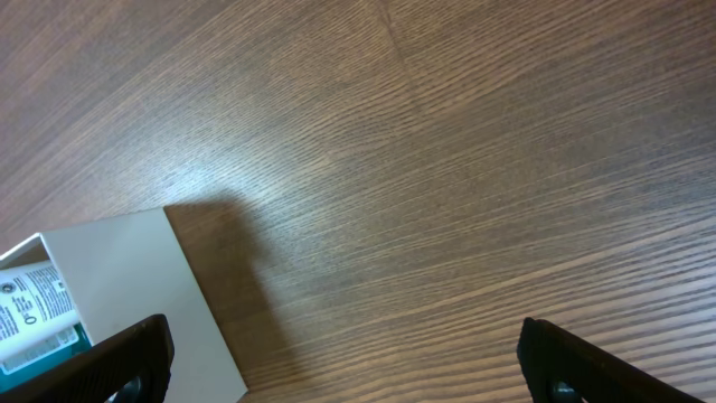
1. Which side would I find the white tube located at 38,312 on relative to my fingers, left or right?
Left, no doubt.
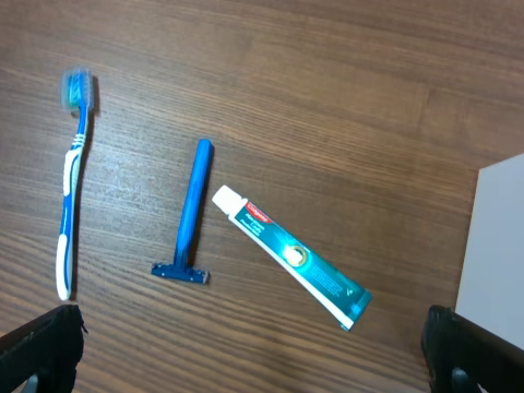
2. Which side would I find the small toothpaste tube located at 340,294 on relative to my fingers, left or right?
Right, no doubt.
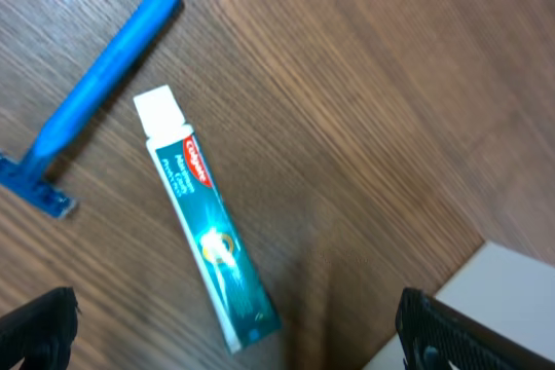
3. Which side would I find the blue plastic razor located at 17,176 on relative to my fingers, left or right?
Left, no doubt.
